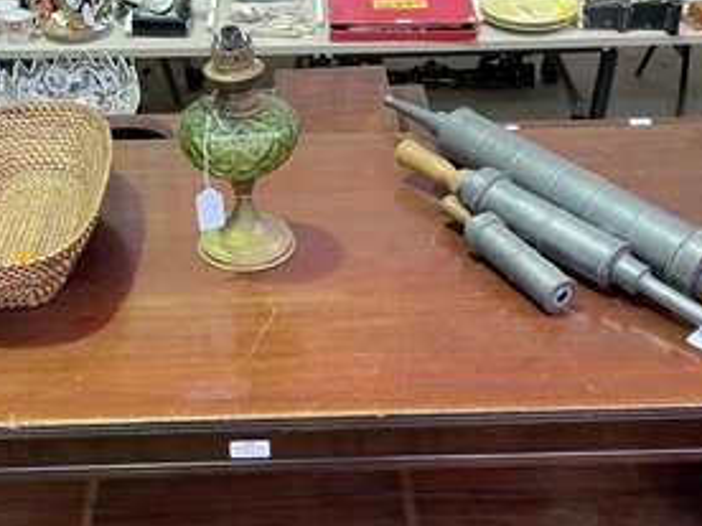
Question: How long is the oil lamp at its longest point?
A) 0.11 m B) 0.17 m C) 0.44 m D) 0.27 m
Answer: D)

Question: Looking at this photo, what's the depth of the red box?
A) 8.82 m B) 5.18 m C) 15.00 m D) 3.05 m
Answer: D)

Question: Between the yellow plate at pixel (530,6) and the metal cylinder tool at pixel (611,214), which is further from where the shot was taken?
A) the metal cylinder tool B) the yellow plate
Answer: B)

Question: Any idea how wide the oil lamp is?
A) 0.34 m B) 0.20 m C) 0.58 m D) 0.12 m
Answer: D)

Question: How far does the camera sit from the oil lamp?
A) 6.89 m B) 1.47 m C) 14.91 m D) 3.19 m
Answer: B)

